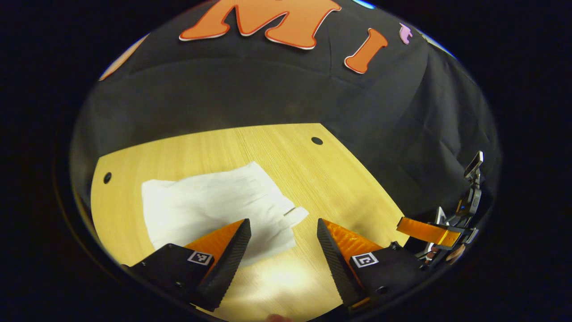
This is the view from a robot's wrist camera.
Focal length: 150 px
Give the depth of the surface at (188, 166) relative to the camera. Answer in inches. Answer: 14.7 inches.
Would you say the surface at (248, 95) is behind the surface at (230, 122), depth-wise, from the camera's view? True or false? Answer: False.
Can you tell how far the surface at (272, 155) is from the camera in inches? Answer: 19.4 inches.
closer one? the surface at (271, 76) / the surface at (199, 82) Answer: The surface at (199, 82).
